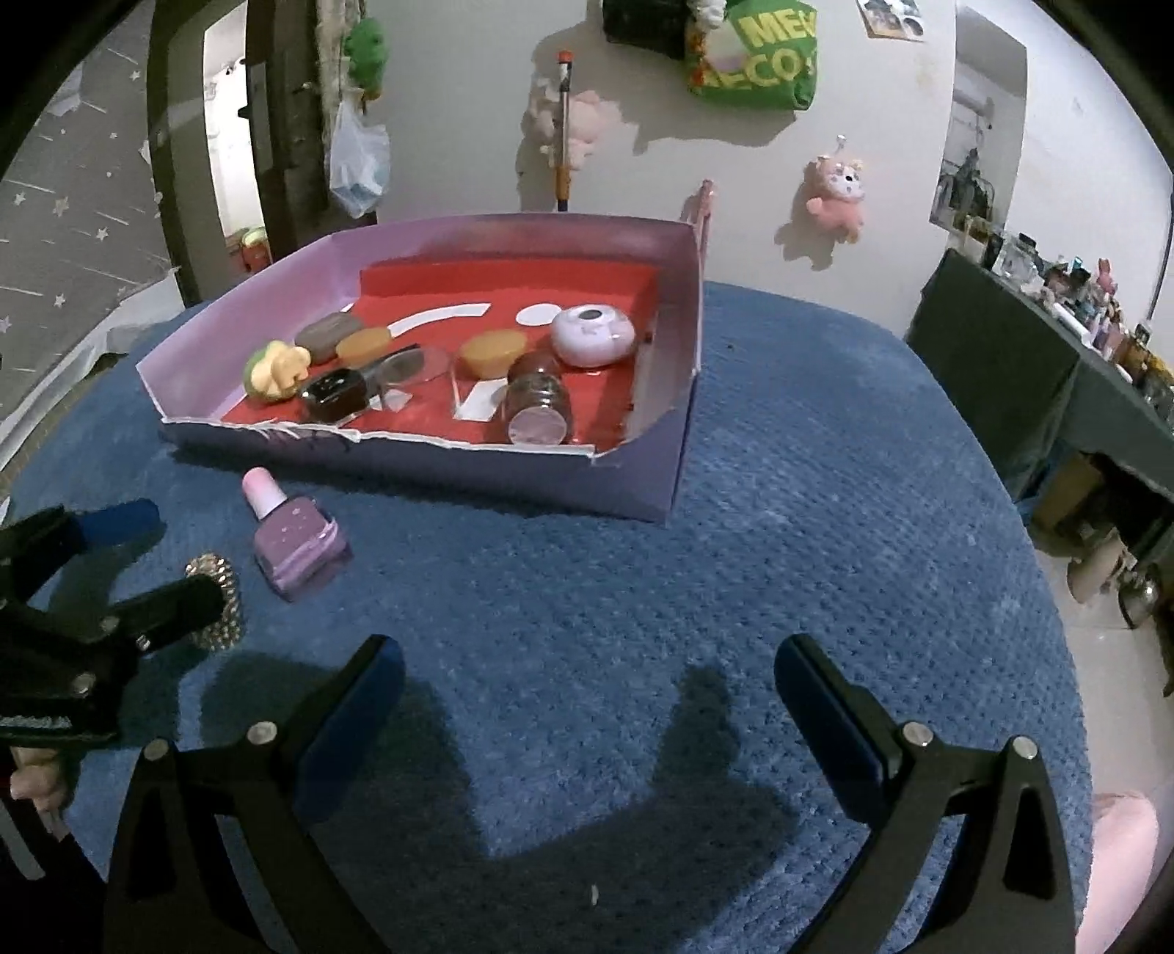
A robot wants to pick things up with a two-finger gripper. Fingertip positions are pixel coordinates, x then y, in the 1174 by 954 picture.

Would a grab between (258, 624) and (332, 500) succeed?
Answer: No

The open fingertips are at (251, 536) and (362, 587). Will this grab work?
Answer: Yes

